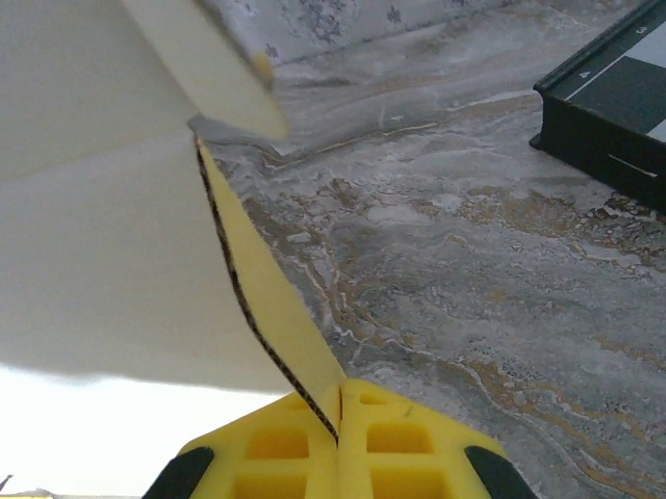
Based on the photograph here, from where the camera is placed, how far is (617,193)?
8.17 inches

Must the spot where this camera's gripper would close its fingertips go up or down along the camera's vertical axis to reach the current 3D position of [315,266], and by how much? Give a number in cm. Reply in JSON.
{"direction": "up", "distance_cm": 2.5}

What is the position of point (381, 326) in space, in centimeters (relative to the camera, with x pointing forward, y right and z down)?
(21.1, 2.4, 4.0)

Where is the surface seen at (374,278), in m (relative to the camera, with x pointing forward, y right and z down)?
(0.228, 0.022, 0.016)

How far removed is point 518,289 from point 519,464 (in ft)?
0.26

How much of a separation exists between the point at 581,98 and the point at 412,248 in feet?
0.37

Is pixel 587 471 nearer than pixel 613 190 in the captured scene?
Yes

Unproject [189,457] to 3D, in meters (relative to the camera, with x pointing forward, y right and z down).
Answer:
(0.062, -0.022, 0.032)

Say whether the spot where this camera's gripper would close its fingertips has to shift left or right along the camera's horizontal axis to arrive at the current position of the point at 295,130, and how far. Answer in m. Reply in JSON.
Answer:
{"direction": "left", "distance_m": 0.032}

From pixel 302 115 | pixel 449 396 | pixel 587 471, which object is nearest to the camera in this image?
pixel 587 471

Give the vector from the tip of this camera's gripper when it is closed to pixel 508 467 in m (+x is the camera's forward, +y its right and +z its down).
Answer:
(-0.036, 0.024, -0.004)

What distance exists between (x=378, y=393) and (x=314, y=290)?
15.3 centimetres

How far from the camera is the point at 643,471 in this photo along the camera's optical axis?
14.7 centimetres

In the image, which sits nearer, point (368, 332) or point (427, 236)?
point (368, 332)

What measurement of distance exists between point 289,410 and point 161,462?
3.72 inches

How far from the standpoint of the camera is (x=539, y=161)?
0.766 feet

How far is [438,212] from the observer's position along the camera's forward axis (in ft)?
0.78

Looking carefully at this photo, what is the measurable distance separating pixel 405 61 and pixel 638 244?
0.22 meters

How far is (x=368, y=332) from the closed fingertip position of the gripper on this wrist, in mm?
119

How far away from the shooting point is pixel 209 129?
14.37 inches

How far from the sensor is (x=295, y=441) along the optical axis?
0.235 feet

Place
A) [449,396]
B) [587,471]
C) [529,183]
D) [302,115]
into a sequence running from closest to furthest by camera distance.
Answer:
[587,471] → [449,396] → [529,183] → [302,115]

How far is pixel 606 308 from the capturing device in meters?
0.18

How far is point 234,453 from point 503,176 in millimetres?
221

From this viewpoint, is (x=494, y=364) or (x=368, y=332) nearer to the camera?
(x=494, y=364)

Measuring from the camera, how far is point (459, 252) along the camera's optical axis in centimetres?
21.9

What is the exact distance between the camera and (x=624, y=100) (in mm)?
188
